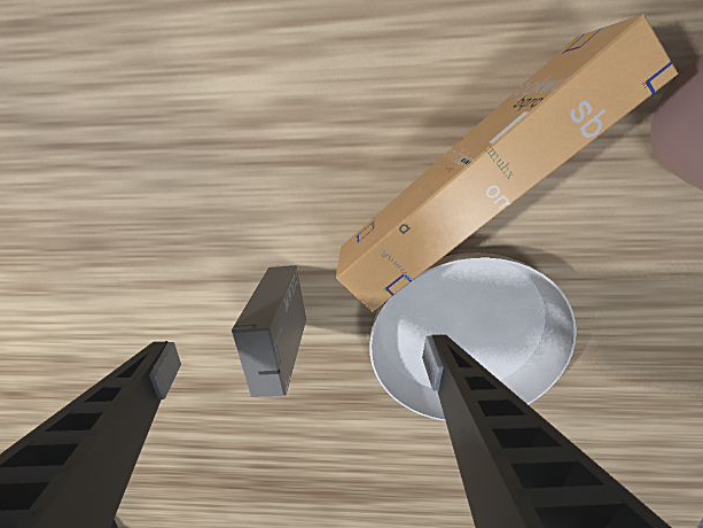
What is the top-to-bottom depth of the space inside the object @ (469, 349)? about 18 millimeters
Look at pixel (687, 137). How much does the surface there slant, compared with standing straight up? about 8 deg
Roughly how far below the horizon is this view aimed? about 65 deg
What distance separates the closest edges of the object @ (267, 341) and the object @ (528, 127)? about 27 millimeters
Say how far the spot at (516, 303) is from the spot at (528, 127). about 103 millimeters
